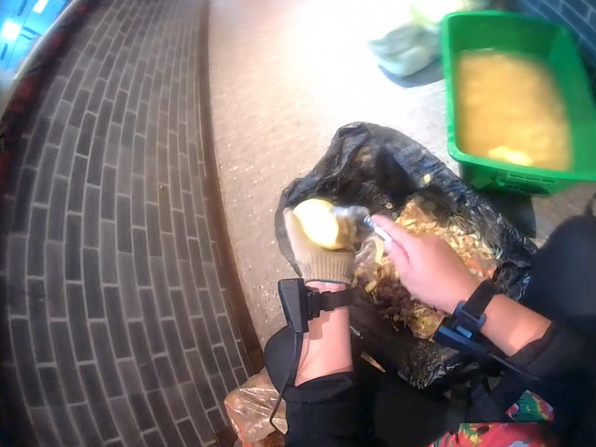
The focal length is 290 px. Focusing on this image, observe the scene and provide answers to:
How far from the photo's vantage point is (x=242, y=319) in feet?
3.31

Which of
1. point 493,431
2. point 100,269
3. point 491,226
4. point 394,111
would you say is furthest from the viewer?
point 394,111

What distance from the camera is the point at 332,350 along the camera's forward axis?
350mm

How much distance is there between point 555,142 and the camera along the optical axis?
1.641 ft

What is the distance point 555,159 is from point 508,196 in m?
0.18

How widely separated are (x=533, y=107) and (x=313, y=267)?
720mm

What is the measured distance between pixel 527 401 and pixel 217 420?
76.4 centimetres

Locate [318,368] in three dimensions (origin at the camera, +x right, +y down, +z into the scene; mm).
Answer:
(19, 186, 339)

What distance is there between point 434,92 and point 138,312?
3.762ft

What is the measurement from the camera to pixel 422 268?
0.942ft

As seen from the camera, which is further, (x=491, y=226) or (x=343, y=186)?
(x=343, y=186)

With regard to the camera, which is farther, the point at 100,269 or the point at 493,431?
the point at 100,269

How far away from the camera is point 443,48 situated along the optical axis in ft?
1.87

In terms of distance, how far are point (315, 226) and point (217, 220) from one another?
78.4 centimetres

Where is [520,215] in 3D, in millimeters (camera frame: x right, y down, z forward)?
(638, -26, 657)

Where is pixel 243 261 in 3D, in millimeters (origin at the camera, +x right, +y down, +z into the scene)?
(-214, 145, 1102)

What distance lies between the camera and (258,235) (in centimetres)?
108.0

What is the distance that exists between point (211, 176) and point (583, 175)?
1311mm

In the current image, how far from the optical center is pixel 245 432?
505 mm

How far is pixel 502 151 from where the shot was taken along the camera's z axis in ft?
1.96

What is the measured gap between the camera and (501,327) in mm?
225

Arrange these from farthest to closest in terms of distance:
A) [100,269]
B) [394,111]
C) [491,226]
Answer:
1. [394,111]
2. [100,269]
3. [491,226]
